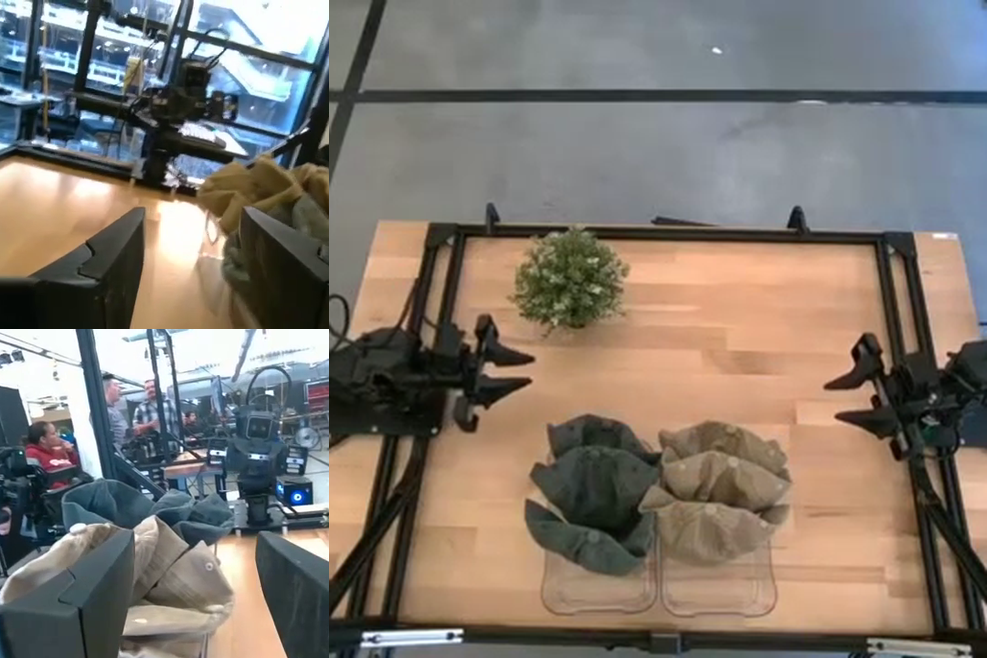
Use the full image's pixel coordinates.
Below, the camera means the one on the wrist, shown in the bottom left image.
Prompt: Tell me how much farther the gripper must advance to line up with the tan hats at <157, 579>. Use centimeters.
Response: I'd say 18.8 cm.

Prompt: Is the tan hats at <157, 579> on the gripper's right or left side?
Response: I'd say left.

